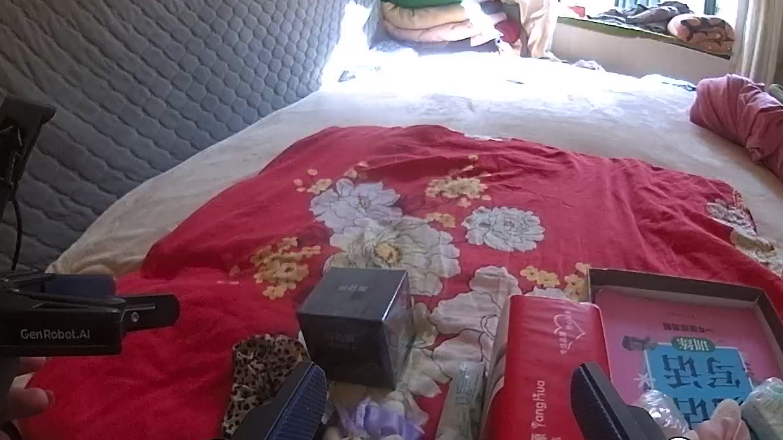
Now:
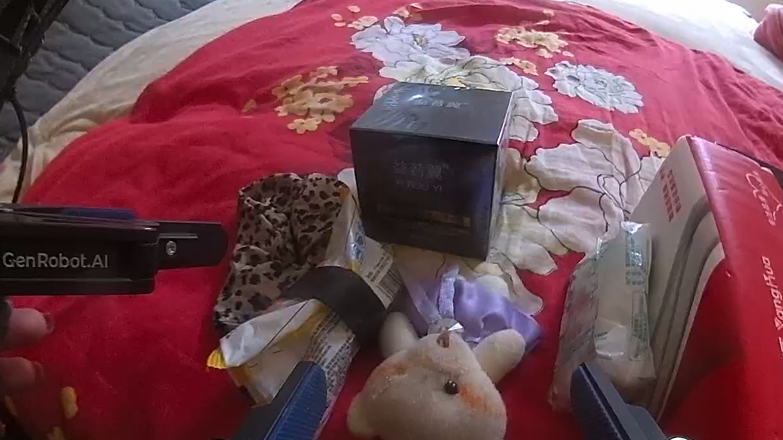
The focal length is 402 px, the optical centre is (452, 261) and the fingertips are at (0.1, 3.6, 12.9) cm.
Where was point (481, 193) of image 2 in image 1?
[384, 347]
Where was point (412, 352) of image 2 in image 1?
out of view
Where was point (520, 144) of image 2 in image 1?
[427, 298]
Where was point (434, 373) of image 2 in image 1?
out of view
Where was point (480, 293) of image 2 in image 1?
[381, 413]
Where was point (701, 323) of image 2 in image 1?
[487, 426]
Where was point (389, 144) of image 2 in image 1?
[321, 321]
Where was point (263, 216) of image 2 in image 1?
[249, 365]
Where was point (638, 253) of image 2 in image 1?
[465, 384]
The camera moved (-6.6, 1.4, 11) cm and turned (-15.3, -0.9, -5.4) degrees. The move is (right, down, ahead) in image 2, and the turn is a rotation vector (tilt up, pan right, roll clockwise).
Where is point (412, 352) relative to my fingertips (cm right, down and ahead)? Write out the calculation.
Same point in image 1: out of view, so can't triangulate
Estimated depth ≈ 14.4 cm
Right of the camera = (x - centre x) × depth / focal length = (412 - 452) × 14.4 / 402 = -1.4 cm
Down from the camera = (y - centre y) × depth / focal length = (352 - 261) × 14.4 / 402 = 3.3 cm
From the fingertips = (right, down, depth) - fingertips = (-1.4, 3.3, 14.4) - (0.1, 3.6, 12.9) = (-1.5, -0.3, 1.5) cm
Between the fingers? no
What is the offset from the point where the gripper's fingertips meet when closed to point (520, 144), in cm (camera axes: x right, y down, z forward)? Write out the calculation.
Same point in image 1: (427, 298)
Lens distortion: small
With the camera's turn undone = (427, 298) rotated by (15.3, 0.9, 5.4) degrees = (435, 188)
Parallax in x = 435 - 520 = -85 px
Pixels from centre = 435 - 452 = -17 px
Depth = (focal length × move right - pixels from centre × move ahead) / parallax = (402 × (-6.6) - (-17) × 11) / (-85) = (-2653.2 - (-187)) / (-85) = -2466.2 / (-85) = 29.0 cm
Right of the camera ≈ 5.1 cm
Down from the camera ≈ -8.8 cm
From the fingertips = (right, down, depth) - fingertips = (5.1, -8.8, 29.0) - (0.1, 3.6, 12.9) = (5.0, -12.4, 16.1) cm
Between the fingers? no
